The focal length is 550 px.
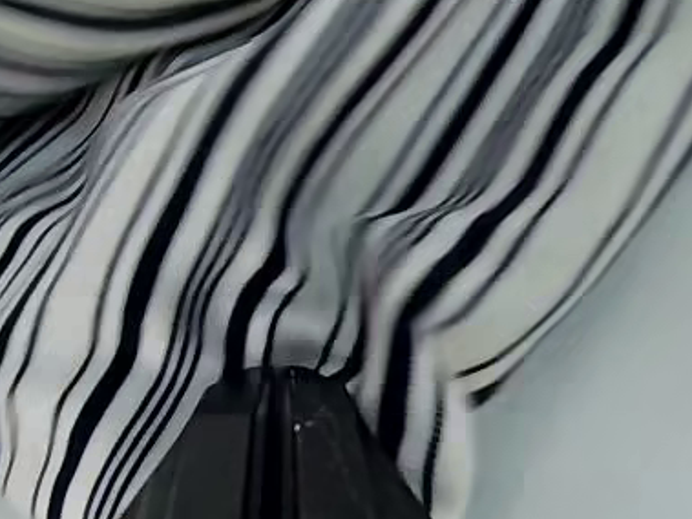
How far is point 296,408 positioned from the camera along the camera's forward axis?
0.236ft

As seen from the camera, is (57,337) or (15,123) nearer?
(57,337)

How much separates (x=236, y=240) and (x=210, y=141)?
21 mm

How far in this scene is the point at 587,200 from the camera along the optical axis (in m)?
0.114

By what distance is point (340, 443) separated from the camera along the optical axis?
66mm

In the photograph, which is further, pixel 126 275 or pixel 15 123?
pixel 15 123

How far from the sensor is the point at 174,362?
0.099m

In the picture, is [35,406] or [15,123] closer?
[35,406]

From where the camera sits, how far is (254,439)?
2.62 inches

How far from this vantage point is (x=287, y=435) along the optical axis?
0.069 meters

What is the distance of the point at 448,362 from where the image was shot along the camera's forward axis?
0.304 ft

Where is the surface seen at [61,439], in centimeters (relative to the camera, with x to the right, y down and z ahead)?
(-5.3, 3.3, 9.5)

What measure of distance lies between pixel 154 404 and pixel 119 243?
3.2cm

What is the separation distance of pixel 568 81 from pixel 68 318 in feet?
0.366

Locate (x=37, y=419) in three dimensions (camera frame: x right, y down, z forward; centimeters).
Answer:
(-5.9, 3.0, 9.7)

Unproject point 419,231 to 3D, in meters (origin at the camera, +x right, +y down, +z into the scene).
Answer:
(0.013, -0.005, 0.107)

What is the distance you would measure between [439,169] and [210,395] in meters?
0.067

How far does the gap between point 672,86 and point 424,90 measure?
48 mm

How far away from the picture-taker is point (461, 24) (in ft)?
0.428

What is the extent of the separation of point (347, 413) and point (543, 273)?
0.052m

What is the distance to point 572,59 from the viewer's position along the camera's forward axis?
127mm
